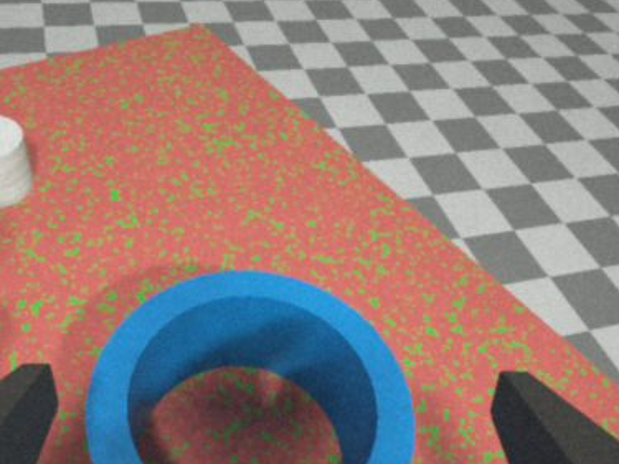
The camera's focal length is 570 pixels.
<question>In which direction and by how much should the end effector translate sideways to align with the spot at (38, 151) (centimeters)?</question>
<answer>12.7 cm left</answer>
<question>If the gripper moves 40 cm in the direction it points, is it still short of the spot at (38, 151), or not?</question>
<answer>no</answer>
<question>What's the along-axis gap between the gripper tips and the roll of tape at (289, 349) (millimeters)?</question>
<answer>about 81 mm</answer>
